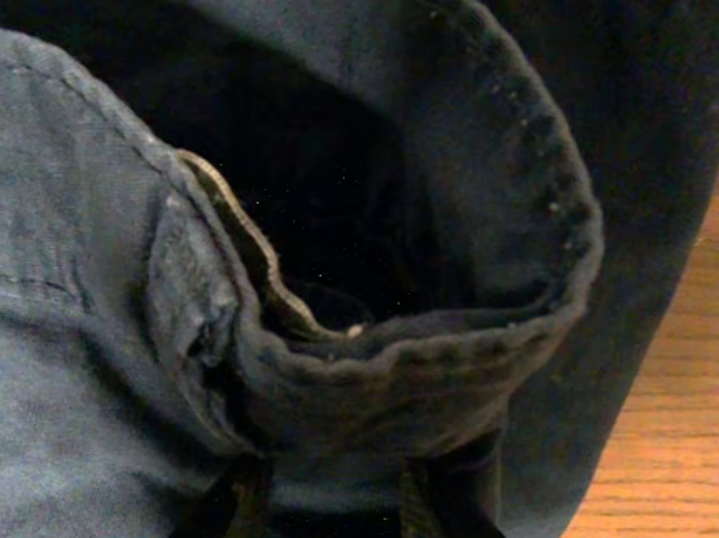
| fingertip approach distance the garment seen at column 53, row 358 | 25 millimeters |
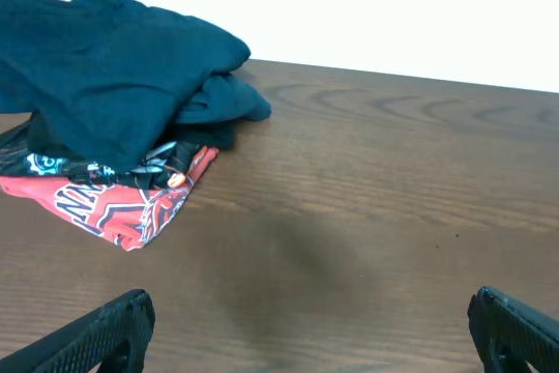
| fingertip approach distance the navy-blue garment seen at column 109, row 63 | 291 millimeters |
